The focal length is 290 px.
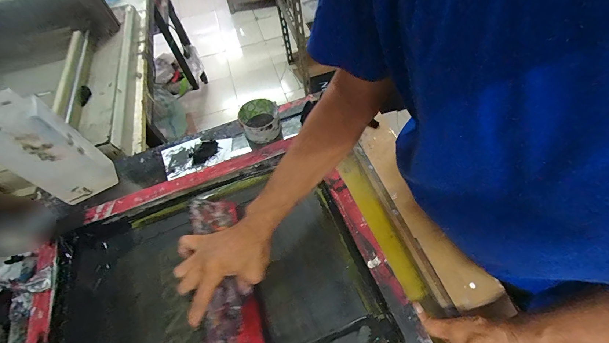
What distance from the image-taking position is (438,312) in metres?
0.45

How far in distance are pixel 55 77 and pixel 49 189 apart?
58.9cm

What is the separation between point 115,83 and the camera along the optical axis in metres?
0.72

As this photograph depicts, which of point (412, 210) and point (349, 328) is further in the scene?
point (412, 210)

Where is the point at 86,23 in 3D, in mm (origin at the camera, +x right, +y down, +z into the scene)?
(-582, -396, 765)

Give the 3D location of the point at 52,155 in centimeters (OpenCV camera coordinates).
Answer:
(-39.8, -2.5, 45.1)

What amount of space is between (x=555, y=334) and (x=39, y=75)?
125.5 centimetres

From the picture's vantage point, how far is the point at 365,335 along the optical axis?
392mm

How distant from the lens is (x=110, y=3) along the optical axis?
96.7 centimetres

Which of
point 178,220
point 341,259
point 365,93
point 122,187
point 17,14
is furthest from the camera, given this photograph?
point 17,14

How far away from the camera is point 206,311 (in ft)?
1.20

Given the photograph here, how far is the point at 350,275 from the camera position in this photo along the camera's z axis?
437 millimetres

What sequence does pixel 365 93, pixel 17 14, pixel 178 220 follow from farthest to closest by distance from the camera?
pixel 17 14, pixel 178 220, pixel 365 93

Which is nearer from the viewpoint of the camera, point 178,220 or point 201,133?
point 178,220

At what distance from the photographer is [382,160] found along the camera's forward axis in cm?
54.4

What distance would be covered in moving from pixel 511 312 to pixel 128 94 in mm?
914

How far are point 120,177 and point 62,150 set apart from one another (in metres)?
0.12

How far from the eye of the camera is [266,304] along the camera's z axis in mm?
429

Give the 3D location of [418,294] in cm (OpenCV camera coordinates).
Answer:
(18.7, 20.3, 47.2)

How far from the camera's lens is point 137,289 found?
45.5 centimetres

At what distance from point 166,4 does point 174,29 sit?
0.12 metres

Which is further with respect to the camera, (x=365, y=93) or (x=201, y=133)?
(x=201, y=133)

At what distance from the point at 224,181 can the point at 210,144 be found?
10.7 cm
